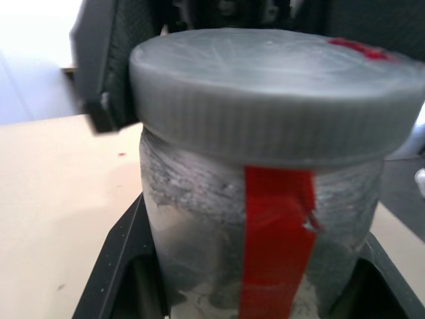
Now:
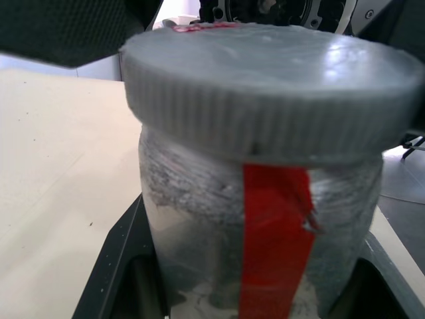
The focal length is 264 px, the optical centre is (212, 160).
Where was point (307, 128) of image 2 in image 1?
moved
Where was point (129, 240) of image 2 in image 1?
on the gripper
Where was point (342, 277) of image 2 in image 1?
on the gripper
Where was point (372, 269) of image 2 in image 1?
on the gripper
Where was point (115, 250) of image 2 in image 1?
on the gripper
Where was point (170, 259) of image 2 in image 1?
on the gripper
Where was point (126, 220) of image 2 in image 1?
on the gripper
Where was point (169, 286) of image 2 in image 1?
on the gripper
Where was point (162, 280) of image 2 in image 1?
on the gripper
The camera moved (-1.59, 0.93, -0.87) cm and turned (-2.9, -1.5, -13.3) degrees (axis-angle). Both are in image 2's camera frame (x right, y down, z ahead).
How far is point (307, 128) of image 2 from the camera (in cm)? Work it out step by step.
In image 1: it moved, so can't triangulate
Estimated depth ~ 5.4 cm
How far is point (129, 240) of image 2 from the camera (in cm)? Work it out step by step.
In image 1: it moves with the camera, so can't triangulate
Estimated depth ~ 6.3 cm
